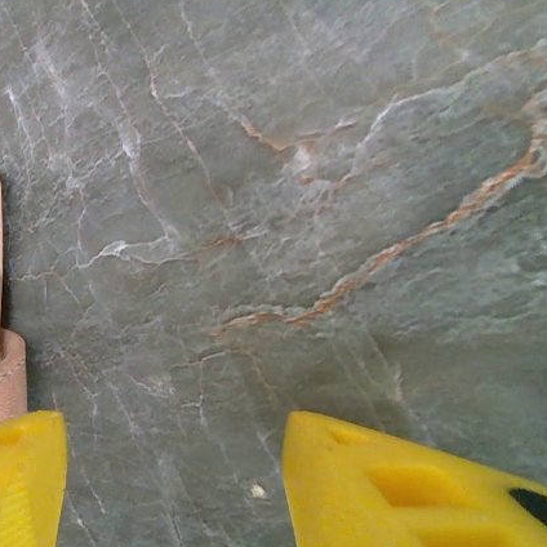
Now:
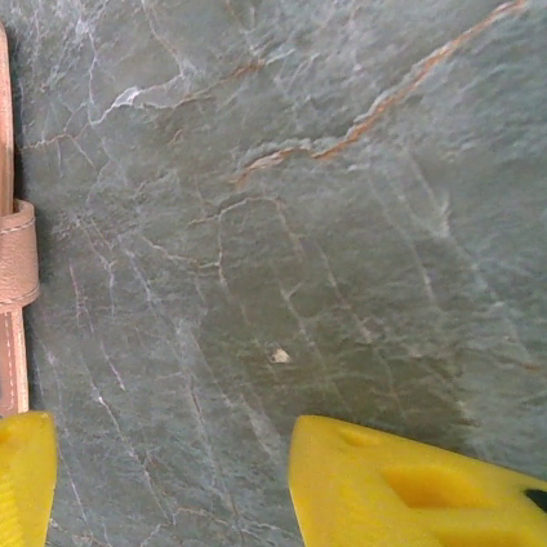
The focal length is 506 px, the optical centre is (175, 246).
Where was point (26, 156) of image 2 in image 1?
[12, 287]
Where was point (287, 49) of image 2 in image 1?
[261, 230]
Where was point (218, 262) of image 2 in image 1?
[199, 403]
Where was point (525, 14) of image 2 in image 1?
[453, 233]
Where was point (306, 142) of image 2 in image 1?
[278, 309]
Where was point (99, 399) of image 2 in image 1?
[79, 521]
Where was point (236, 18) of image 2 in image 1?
[216, 198]
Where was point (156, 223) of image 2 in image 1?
[140, 363]
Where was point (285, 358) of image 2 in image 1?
[262, 493]
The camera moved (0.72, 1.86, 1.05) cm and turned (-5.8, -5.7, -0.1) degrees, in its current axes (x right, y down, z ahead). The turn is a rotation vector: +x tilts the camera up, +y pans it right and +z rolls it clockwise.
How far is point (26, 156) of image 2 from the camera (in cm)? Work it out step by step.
Match in image 1: (12, 287)
Lens distortion: small
Corrected for the turn = (12, 287) rotated by (5.8, 5.7, 0.1) degrees = (66, 235)
Shift in y = 235 - 156 = 79 px
Pixels from centre = 235 - 246 = -11 px
Depth = (focal length * move down - pixels from centre * move ahead) / shift = (506 * 1.86 - (-11) * 1.05) / 79 = (941.16 - (-11.55)) / 79 = 952.71 / 79 = 12.1 cm
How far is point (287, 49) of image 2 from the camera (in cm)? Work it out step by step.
Match in image 1: (261, 230)
Lens distortion: small
Corrected for the turn = (261, 230) rotated by (5.8, 5.7, 0.1) degrees = (315, 178)
Shift in y = 178 - 49 = 129 px
Pixels from centre = 178 - 246 = -68 px
Depth = (focal length * move down - pixels from centre * move ahead) / shift = (506 * 1.86 - (-68) * 1.05) / 129 = (941.16 - (-71.4)) / 129 = 1012.56 / 129 = 7.8 cm
